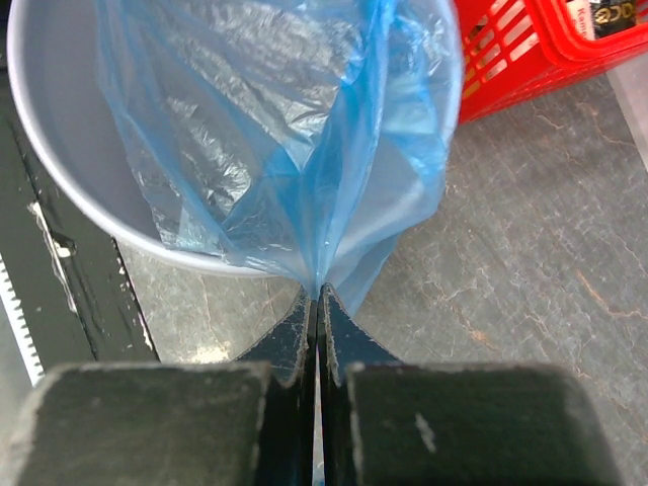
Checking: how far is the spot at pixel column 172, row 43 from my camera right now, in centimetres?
20.1 centimetres
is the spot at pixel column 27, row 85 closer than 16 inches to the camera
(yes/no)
Yes
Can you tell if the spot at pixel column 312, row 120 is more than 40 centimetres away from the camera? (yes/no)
No
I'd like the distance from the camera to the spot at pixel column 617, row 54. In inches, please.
12.4 inches
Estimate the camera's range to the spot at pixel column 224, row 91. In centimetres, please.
20.3 centimetres
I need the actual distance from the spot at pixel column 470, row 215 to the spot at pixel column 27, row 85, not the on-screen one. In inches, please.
18.5 inches
